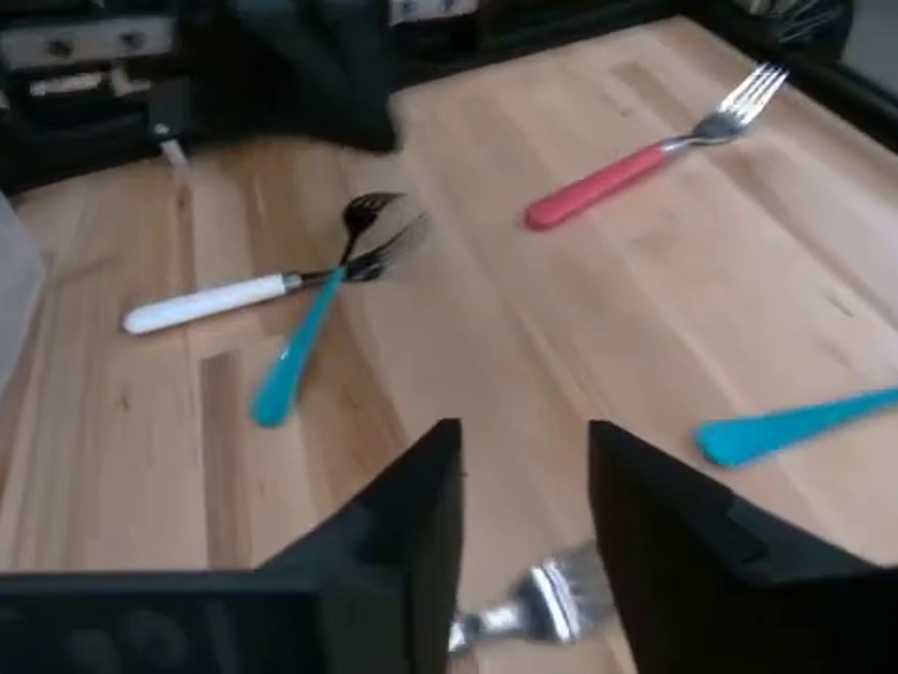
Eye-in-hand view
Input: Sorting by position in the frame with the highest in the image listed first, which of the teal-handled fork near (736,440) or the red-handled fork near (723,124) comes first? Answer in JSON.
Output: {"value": "the red-handled fork"}
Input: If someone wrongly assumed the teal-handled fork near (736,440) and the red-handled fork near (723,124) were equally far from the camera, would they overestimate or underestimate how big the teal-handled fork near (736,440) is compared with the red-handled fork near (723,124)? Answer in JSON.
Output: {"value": "overestimate"}
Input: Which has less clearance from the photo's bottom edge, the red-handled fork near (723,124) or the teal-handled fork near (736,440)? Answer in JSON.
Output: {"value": "the teal-handled fork"}
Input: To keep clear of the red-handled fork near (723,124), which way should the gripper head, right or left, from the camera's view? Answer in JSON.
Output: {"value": "left"}
